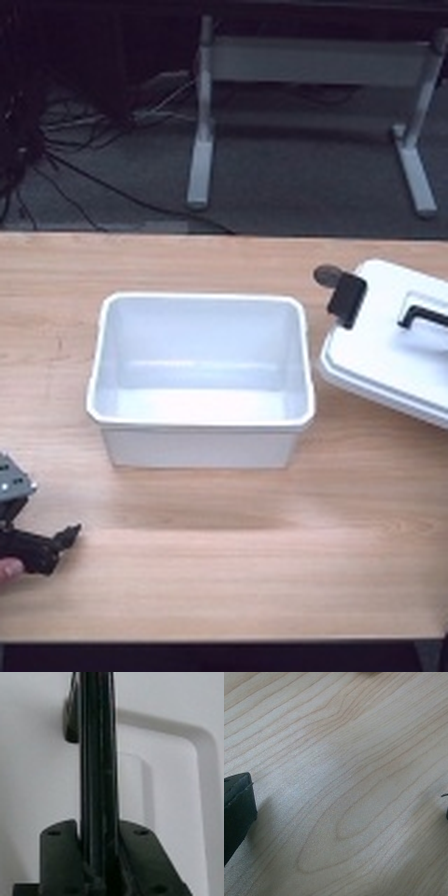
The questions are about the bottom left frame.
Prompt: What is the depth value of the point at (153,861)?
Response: approx. 0.089m

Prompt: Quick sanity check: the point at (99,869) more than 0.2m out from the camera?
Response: no

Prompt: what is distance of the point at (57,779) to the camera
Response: approx. 0.207m

